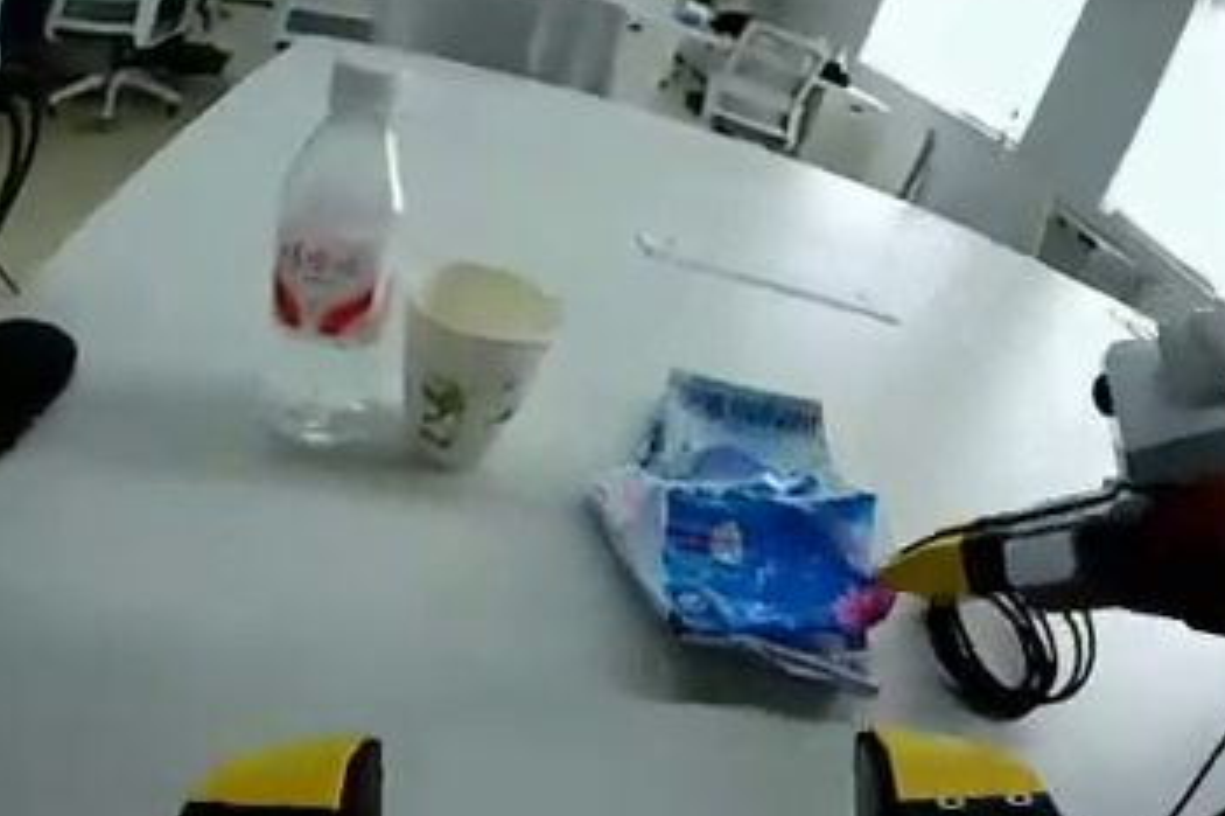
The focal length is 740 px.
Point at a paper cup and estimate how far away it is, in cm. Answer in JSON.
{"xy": [463, 390], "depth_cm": 31.6}
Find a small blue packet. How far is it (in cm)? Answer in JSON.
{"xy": [733, 520], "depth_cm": 35.2}
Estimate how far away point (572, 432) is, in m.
0.407
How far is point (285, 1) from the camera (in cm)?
216.8
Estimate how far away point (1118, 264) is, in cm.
218.9
